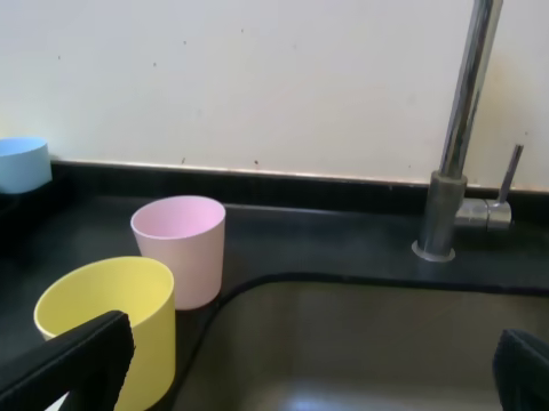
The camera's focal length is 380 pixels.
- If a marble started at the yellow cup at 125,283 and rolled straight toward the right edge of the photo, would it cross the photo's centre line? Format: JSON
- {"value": "yes"}
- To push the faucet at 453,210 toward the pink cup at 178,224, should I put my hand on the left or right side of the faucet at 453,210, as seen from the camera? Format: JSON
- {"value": "right"}
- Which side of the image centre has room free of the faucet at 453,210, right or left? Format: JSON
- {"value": "left"}
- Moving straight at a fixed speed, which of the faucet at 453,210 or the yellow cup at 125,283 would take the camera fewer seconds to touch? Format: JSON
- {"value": "the yellow cup"}
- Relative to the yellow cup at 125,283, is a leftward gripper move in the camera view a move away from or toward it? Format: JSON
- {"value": "toward"}
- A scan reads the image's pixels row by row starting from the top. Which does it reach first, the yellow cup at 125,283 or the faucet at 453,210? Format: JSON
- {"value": "the faucet"}
